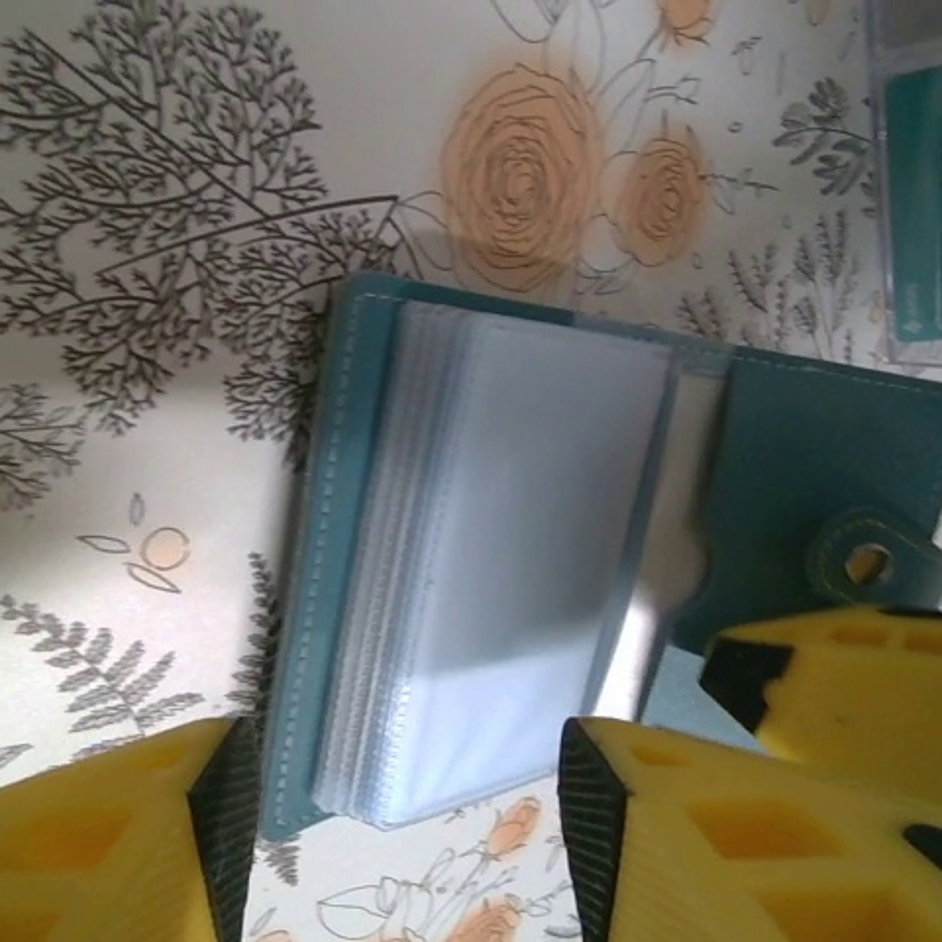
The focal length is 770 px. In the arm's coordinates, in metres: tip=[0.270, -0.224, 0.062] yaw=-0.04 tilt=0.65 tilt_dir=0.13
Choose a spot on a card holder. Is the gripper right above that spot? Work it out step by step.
Card holder: pixel (464, 609)
Spot straight below the gripper: (235, 598)
Gap right in the image ≈ 0.034 m
Gap up in the image ≈ -0.005 m
Image right, in the arm's axes = (cos(yaw), sin(yaw)) = (cos(-0.04), sin(-0.04)) = (0.999, -0.040)
Image up, in the arm's axes = (-sin(yaw), cos(yaw)) = (0.040, 0.999)
Move = gap right · image right + gap up · image up = 0.034 · (0.999, -0.040) + (-0.005) · (0.040, 0.999) = (0.034, -0.006) m
New position = tip + move = (0.270, -0.224) + (0.034, -0.006) = (0.304, -0.230) m
Length of the move = √(0.034² + (-0.006)²) = 0.035 m
Lined up (within 0.02 m)? 0.035 ≥ 0.02, so no
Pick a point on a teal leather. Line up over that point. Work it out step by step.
Teal leather: pixel (823, 440)
Spot straight below the gripper: (235, 598)
Gap right in the image ≈ 0.133 m
Gap up in the image ≈ 0.010 m
Image right, in the arm's axes = (cos(yaw), sin(yaw)) = (cos(-0.04), sin(-0.04)) = (0.999, -0.040)
Image up, in the arm's axes = (-sin(yaw), cos(yaw)) = (0.040, 0.999)
Move = gap right · image right + gap up · image up = 0.133 · (0.999, -0.040) + 0.010 · (0.040, 0.999) = (0.133, 0.005) m
New position = tip + move = (0.270, -0.224) + (0.133, 0.005) = (0.403, -0.219) m
Length of the move = √(0.133² + 0.005²) = 0.133 m
Lined up already (within 0.02 m)? 0.133 ≥ 0.02, so no
